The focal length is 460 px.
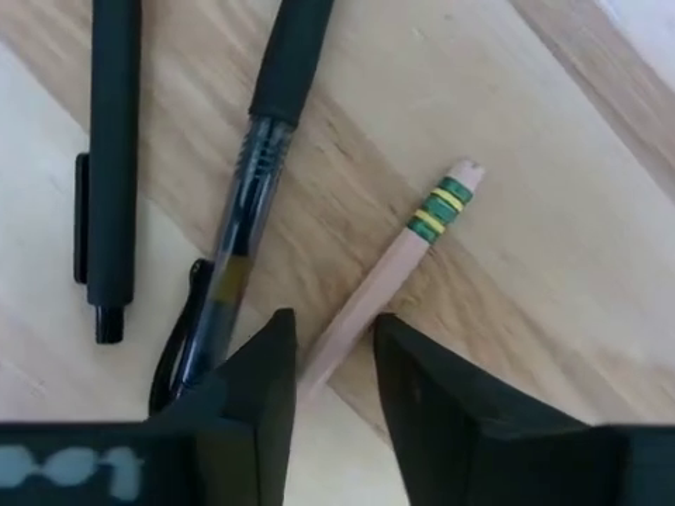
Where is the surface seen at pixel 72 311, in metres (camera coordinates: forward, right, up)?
(0.095, -0.058, -0.013)

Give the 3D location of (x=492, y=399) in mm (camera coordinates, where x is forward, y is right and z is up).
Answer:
(68, 22, -21)

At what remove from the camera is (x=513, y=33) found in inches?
3.81

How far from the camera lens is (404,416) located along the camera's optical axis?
87 mm

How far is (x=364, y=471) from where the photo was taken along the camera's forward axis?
0.360 feet

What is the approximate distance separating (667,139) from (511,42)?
41mm

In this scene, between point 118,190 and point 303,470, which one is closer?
point 118,190

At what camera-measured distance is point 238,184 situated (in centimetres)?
9.0

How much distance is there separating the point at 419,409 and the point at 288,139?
5.7 centimetres

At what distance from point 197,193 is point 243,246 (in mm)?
16

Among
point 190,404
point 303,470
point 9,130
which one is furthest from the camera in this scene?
point 303,470

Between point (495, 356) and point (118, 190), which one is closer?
point (118, 190)

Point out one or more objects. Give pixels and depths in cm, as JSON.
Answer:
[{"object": "pencil", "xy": [393, 274], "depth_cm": 9.9}]

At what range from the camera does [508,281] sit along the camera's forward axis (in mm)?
106

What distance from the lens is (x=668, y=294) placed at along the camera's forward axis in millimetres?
111

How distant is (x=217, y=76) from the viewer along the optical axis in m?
0.091

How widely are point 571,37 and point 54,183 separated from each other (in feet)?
0.367

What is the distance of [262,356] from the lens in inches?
3.17
